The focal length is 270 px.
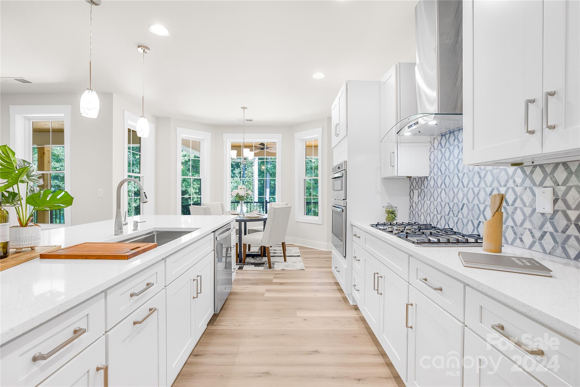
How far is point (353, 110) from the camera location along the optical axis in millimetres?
2852

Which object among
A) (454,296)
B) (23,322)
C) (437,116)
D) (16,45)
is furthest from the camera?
(16,45)

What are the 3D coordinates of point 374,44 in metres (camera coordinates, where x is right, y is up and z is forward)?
(0.86, 1.51, 2.77)

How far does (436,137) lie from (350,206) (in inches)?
40.4

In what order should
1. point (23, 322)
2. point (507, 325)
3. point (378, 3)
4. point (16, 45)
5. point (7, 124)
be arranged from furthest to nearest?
1. point (7, 124)
2. point (16, 45)
3. point (378, 3)
4. point (507, 325)
5. point (23, 322)

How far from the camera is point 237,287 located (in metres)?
3.38

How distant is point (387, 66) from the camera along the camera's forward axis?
327 centimetres

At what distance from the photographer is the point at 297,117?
5.46 m

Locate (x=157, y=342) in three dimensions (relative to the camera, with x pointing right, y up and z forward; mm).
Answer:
(-652, -737, 1342)

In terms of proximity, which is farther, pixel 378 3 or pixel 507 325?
pixel 378 3

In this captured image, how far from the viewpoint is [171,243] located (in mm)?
1645

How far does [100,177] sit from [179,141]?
1838 mm

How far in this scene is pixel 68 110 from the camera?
164 inches

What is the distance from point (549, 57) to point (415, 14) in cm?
163

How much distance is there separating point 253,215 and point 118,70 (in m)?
2.81

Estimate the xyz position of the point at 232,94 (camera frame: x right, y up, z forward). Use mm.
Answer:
(-879, 1526, 4184)

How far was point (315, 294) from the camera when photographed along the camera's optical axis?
315cm

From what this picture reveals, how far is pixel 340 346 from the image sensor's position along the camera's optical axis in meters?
2.10

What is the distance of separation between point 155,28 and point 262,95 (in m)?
1.92

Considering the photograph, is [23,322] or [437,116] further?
[437,116]

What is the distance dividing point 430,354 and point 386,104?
2167 mm

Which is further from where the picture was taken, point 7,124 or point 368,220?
point 7,124

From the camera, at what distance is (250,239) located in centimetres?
434
